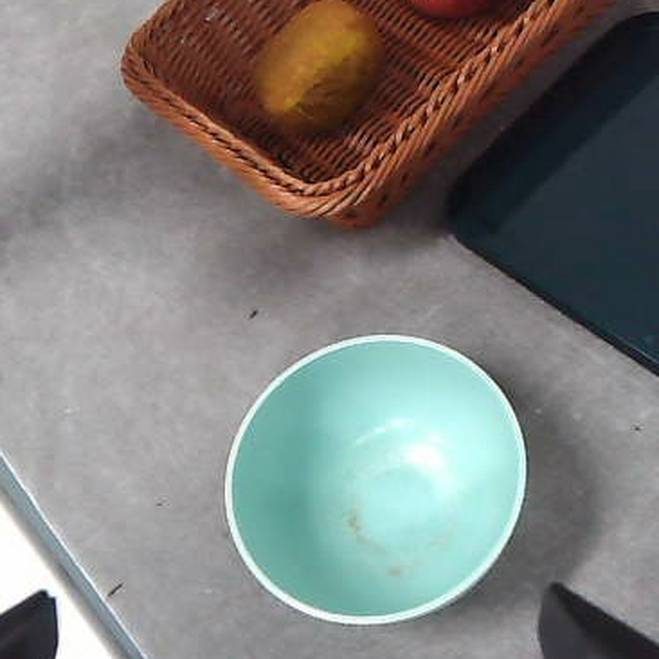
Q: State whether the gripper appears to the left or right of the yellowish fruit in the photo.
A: left
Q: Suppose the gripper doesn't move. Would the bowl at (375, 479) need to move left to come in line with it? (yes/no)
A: yes
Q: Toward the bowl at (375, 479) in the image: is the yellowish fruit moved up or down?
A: down
